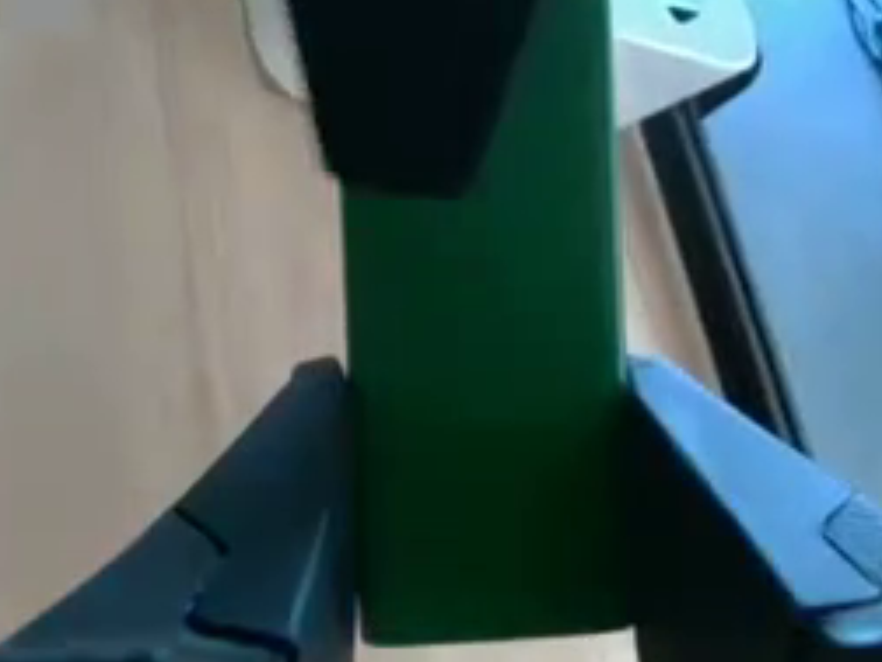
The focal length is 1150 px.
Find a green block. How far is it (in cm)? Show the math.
Pixel: (481, 271)
Edge pixels: (348, 269), (617, 257)
Size in the image = √((617 − 348)² + (269 − 257)²) = 269 px
Real size ≈ 2.3 cm
Distance = focal length × real size / size in the image = 1150 × 2.3 / 269 = 9.8 cm
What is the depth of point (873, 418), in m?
2.253
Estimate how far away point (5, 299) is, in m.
0.308
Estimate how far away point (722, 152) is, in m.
2.355
